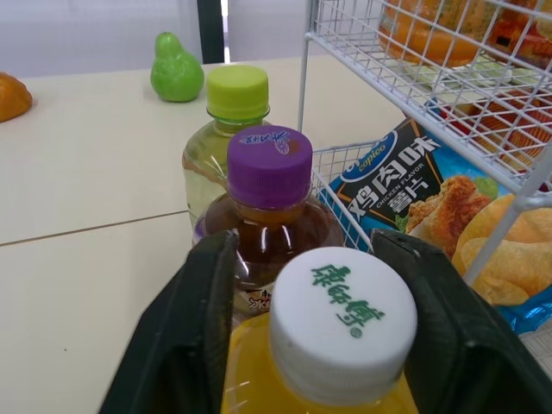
Estimate the camera's range to the spot at pixel column 372, row 373.
0.06 metres from the camera.
Estimate the camera's range to the spot at pixel column 142, row 238.
0.29 metres from the camera.
Estimate the camera's range to the spot at pixel column 215, row 52.
0.73 metres from the camera.
